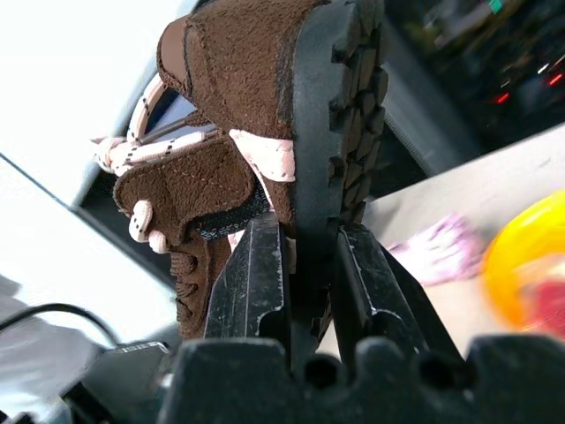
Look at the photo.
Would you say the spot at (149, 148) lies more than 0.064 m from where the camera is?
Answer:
Yes
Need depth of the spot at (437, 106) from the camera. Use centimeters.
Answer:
It's 77.5 cm away.
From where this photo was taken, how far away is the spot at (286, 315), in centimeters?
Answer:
It's about 6.3 cm away.
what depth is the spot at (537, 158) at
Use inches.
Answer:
Somewhere near 17.6 in.
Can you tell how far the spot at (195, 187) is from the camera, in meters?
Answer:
0.118 m, roughly.
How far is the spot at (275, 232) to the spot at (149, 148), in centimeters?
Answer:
About 7.0 cm, straight-line.
